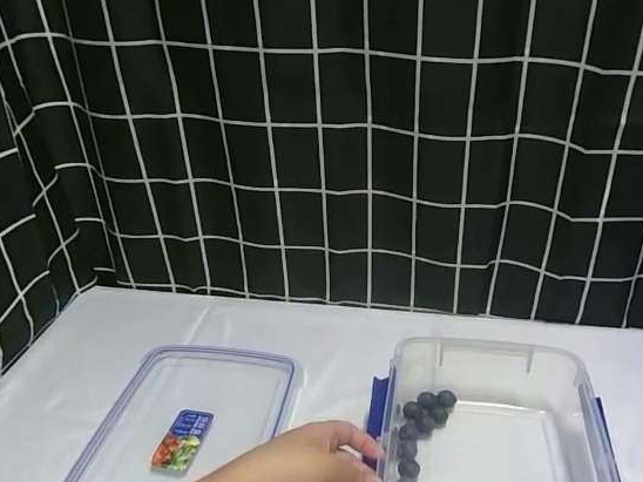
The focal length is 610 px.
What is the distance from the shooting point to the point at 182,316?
2.484ft

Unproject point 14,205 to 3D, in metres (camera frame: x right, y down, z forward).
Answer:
(-0.311, -0.040, 0.643)

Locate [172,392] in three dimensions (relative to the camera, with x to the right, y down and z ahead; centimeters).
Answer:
(-15.0, 17.0, 63.3)

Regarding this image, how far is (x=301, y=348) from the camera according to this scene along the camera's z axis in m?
0.694

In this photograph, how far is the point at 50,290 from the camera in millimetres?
728

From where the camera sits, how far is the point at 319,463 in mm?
419

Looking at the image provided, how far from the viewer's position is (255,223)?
72.2 cm

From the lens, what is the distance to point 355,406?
0.611m

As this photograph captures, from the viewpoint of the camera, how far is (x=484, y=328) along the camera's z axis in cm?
72.3

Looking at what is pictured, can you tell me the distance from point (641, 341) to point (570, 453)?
209 mm

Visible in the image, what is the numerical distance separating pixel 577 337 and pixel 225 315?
416 millimetres

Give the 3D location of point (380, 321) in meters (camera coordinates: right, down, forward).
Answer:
(0.072, 0.109, 0.741)

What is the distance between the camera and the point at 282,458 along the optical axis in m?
0.411

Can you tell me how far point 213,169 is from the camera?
69.5 cm
